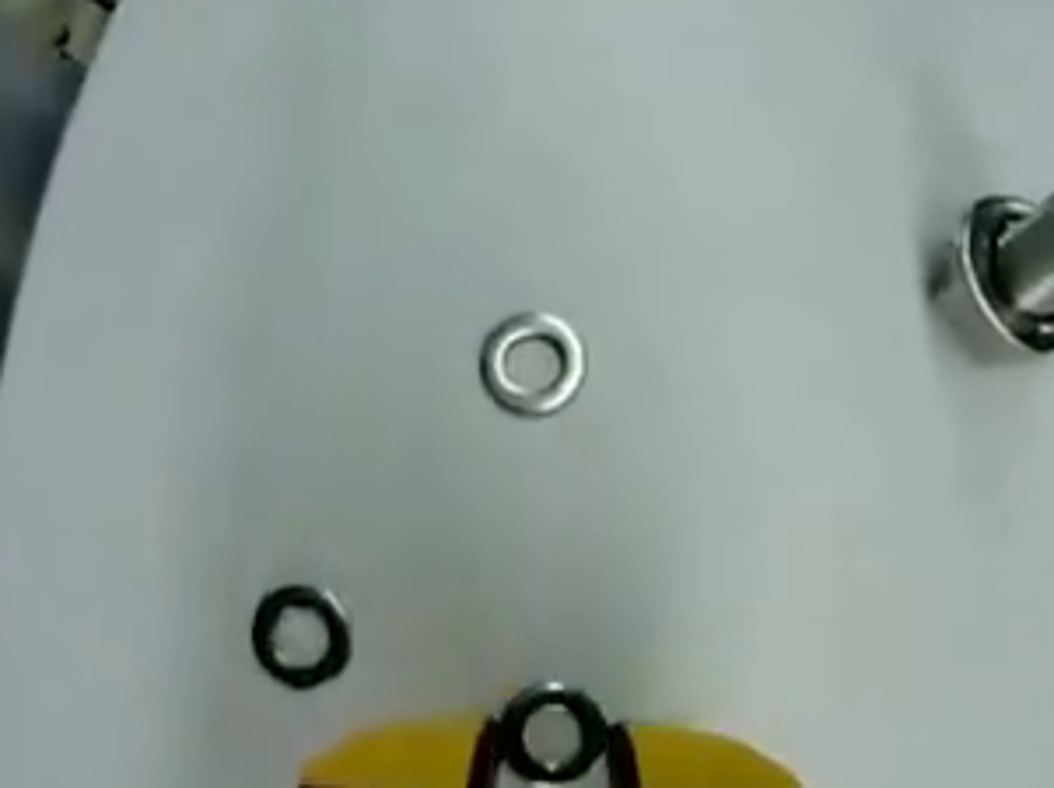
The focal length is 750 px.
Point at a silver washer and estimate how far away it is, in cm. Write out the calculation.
Position in the image: (537, 365)
Edge pixels: (481, 365), (586, 365)
Span in pixels = 586 - 481 = 105 px
Real span: about 1.9 cm
Distance from the camera = focal length * real span / span in pixels = 750 * 1.9 / 105 = 13.6 cm
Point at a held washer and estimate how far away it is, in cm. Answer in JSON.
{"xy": [551, 733], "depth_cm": 12.2}
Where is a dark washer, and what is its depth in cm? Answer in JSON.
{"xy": [306, 635], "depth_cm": 12.6}
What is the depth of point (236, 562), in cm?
13.0
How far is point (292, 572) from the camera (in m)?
0.129
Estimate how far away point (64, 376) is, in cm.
13.9
